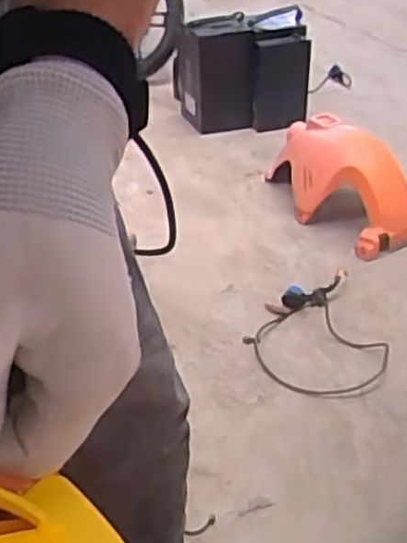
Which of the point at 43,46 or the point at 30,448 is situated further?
the point at 43,46

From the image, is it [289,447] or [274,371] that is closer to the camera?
[289,447]

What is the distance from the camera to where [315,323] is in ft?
4.167

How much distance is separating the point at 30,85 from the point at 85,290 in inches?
2.85

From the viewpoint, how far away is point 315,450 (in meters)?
1.036

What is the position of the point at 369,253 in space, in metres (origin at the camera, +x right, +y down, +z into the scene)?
(0.335, -0.034, 1.437)

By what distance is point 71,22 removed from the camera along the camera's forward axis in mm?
267

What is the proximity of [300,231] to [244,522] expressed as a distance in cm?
78.8

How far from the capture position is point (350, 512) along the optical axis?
937mm

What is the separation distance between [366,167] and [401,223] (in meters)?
0.140

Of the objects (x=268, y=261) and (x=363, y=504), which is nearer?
(x=363, y=504)

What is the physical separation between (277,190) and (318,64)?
2.858ft

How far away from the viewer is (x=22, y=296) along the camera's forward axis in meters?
0.224

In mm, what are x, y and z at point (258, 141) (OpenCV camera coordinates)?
(146, -338, 1917)

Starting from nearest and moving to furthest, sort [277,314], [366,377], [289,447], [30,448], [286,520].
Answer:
[30,448] → [286,520] → [289,447] → [366,377] → [277,314]

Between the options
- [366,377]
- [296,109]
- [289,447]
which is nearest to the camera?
[289,447]

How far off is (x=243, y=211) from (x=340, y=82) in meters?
0.843

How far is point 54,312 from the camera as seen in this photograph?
0.225 m

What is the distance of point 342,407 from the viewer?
111.2 cm

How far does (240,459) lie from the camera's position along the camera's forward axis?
3.332ft

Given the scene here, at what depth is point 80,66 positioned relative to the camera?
254mm

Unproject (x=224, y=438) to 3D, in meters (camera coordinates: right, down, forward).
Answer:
(0.031, 0.251, 1.055)

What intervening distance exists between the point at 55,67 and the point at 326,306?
3.532ft
